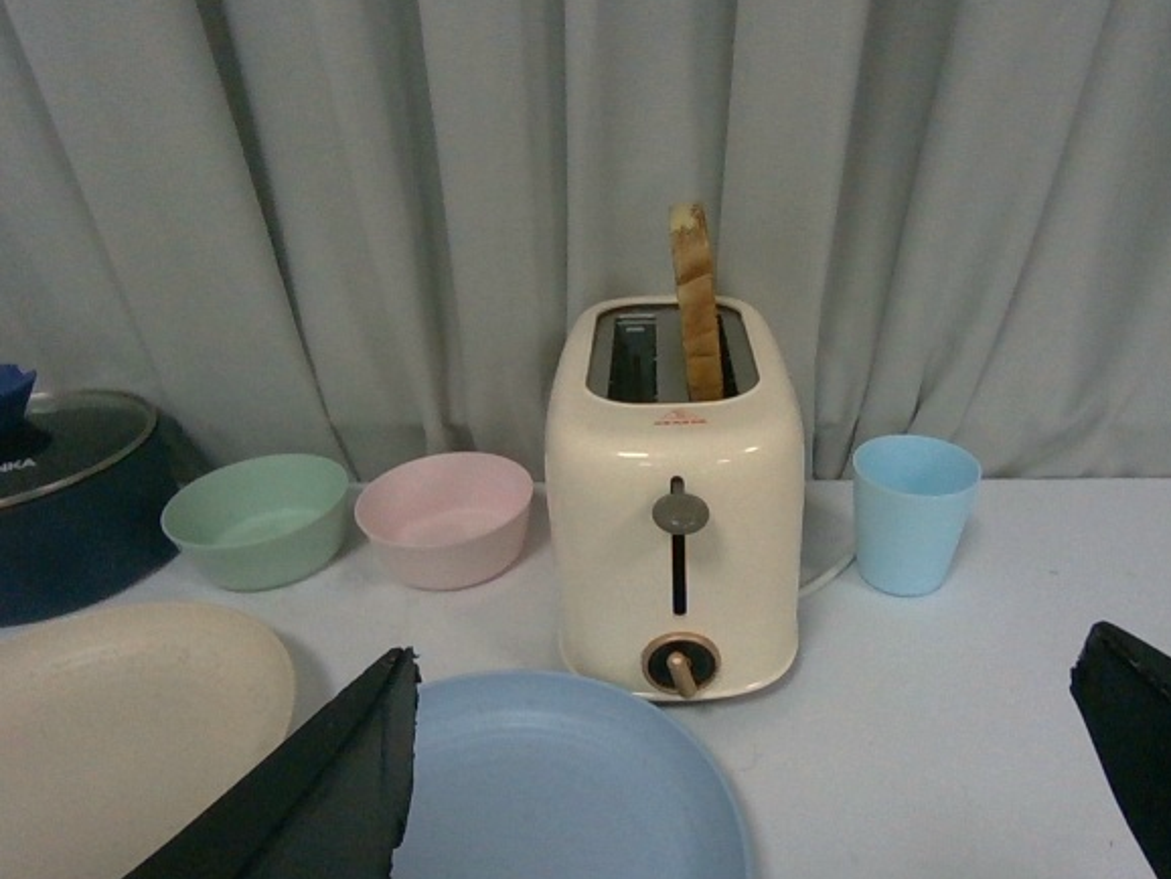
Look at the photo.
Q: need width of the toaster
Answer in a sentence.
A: My estimate is 120 mm.
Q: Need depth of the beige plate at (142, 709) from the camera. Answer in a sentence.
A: The camera is 425 mm from the beige plate at (142, 709).
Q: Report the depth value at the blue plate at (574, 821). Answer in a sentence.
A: It's 366 mm away.
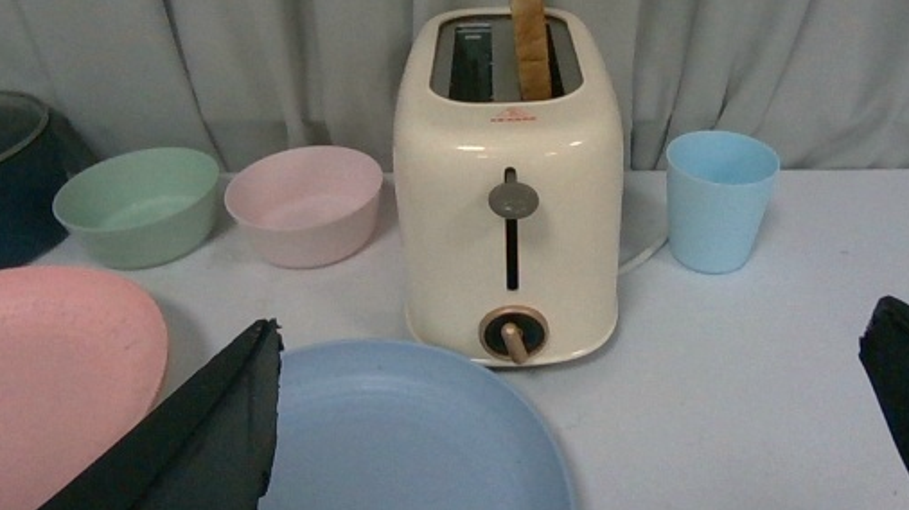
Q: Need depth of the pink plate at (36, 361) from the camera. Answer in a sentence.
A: The camera is 433 mm from the pink plate at (36, 361).
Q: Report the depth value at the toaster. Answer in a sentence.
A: It's 347 mm away.
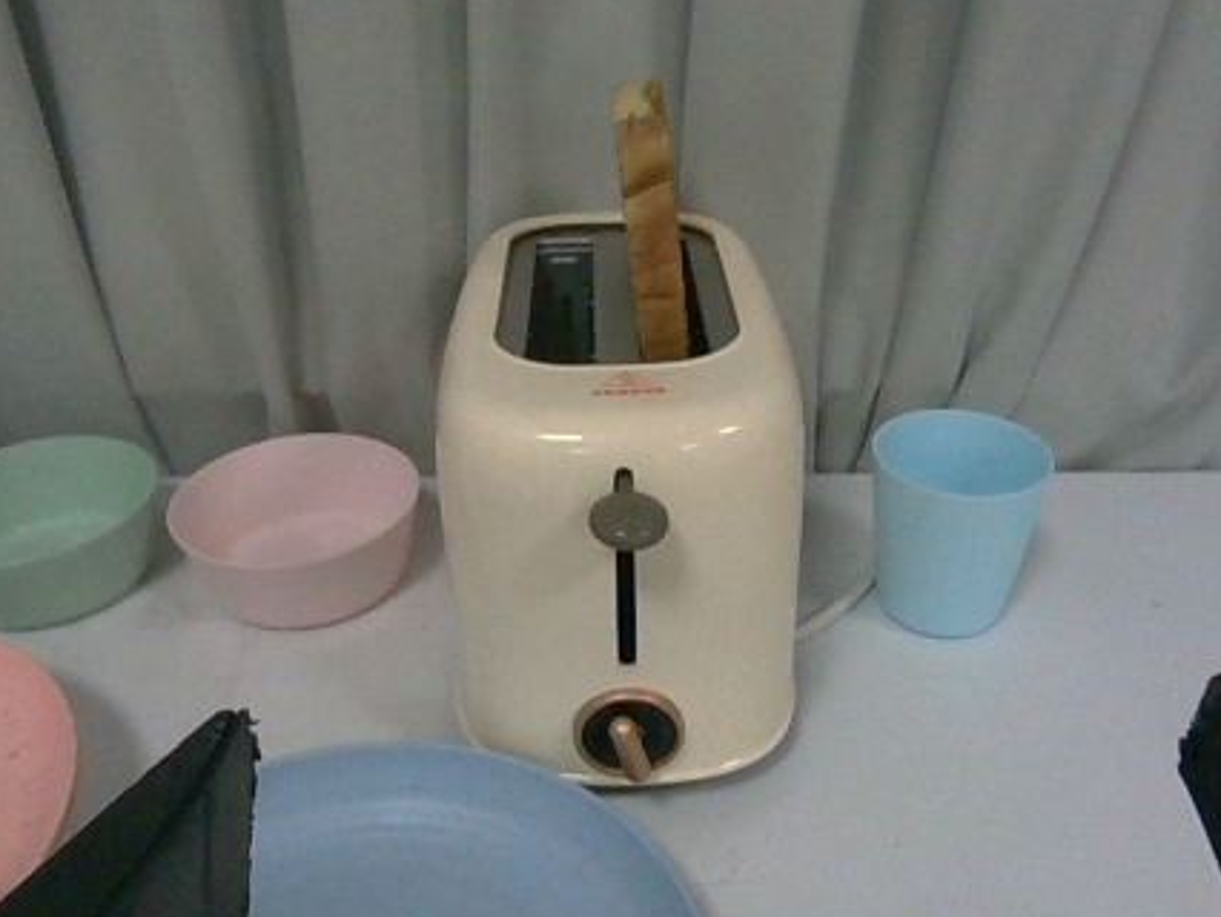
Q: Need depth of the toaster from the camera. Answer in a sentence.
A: The camera is 347 mm from the toaster.
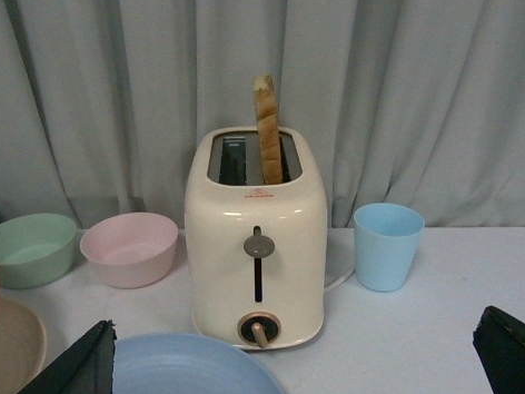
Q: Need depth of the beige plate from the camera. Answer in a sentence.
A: The camera is 415 mm from the beige plate.
